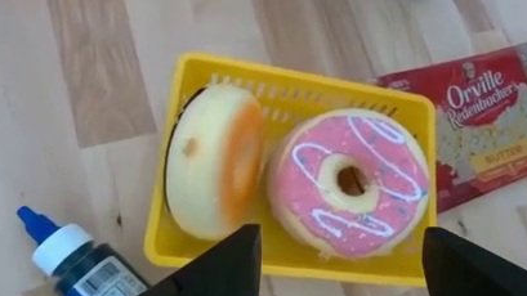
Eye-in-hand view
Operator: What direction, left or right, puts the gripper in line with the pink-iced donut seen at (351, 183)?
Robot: right
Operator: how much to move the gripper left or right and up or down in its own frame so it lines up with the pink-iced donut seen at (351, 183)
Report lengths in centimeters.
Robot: right 1.5cm, down 3.2cm
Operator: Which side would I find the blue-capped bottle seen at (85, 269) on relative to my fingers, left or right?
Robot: left
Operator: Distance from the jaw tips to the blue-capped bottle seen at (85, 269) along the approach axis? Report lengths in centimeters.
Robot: approximately 8.3cm
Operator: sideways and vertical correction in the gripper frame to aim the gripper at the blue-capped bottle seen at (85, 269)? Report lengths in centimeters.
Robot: left 12.1cm, down 6.5cm
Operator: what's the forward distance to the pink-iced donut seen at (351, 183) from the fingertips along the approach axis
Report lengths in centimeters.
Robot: approximately 11.8cm
